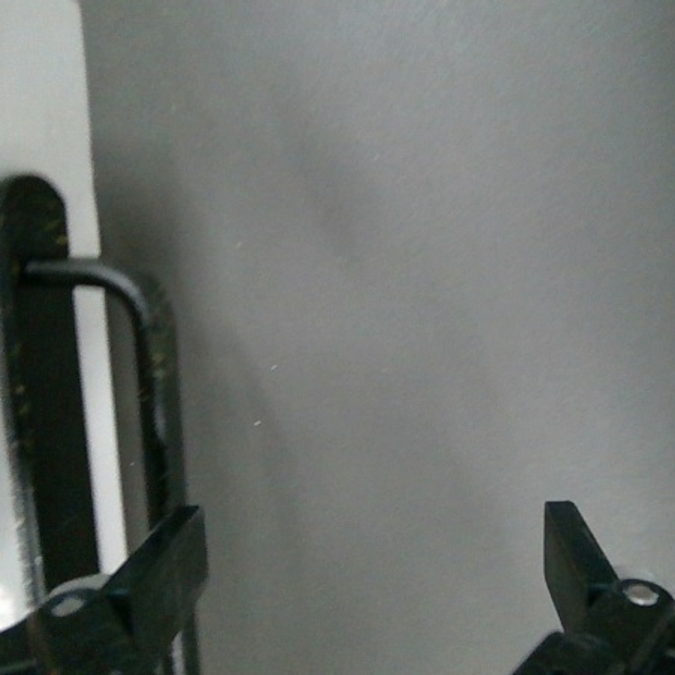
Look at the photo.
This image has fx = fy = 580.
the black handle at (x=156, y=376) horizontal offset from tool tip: Left 2.3 inches.
